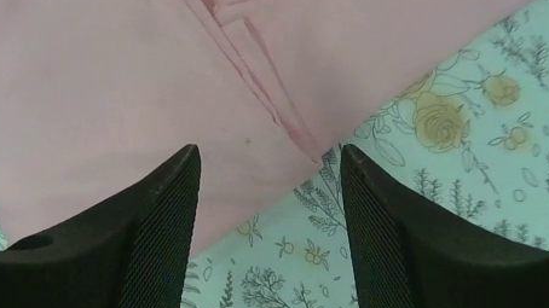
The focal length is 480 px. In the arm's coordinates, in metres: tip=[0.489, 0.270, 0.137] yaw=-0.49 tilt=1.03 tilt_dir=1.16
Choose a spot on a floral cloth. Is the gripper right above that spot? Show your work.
Floral cloth: pixel (530, 134)
Where the gripper would land: (300, 160)
Error right in the image: about 0.125 m
Error up in the image: about 0.014 m
Image right, in the arm's axes = (cos(yaw), sin(yaw)) = (cos(-0.49), sin(-0.49)) = (0.882, -0.471)
Image up, in the arm's axes = (-sin(yaw), cos(yaw)) = (0.471, 0.882)
Move = error right * image right + error up * image up = 0.125 * (0.882, -0.471) + 0.014 * (0.471, 0.882) = (0.117, -0.047) m
Target = tip + move = (0.489, 0.270) + (0.117, -0.047) = (0.606, 0.223) m
Distance to move = sqrt(0.117^2 + (-0.047)^2) = 0.126 m
Lined up (within 0.02 m)? 0.126 >= 0.02, so no
